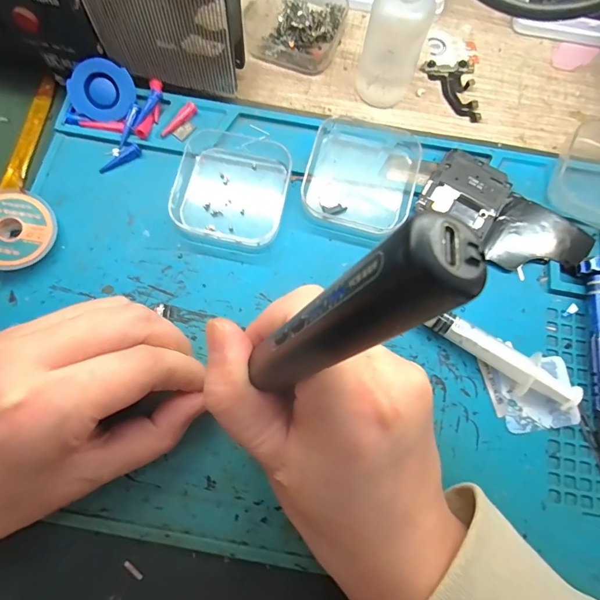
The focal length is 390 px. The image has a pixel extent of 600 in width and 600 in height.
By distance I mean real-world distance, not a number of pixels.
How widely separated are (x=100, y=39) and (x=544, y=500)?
13.66 inches

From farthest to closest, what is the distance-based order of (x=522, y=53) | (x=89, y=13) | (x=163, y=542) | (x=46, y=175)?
(x=522, y=53), (x=46, y=175), (x=89, y=13), (x=163, y=542)

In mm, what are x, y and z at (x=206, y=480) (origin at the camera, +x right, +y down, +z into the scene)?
(-46, 89, 193)

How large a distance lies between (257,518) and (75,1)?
0.914ft

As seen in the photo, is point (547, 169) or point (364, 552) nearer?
point (364, 552)

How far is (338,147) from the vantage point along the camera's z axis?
0.792ft

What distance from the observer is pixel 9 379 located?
135 millimetres

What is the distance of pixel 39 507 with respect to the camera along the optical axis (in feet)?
0.52

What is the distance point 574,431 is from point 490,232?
0.382 ft

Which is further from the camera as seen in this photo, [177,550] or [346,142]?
[346,142]

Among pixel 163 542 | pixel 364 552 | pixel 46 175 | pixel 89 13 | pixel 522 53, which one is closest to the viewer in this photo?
pixel 364 552

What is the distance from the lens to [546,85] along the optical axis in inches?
10.77

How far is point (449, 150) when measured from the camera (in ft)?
0.79

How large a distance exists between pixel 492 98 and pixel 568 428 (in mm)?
215

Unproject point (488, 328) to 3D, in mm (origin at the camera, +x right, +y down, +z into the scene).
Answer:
(106, 16, 221)

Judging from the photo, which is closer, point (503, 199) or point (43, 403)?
point (43, 403)

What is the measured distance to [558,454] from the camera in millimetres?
202

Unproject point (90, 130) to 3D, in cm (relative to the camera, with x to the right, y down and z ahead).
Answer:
(-12.9, -10.4, 24.1)

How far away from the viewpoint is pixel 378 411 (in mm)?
123

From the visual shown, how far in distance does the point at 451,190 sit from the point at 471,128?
58mm

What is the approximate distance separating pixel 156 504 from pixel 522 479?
18.2 centimetres

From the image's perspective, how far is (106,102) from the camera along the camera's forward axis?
9.46 inches

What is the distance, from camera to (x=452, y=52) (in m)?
0.28
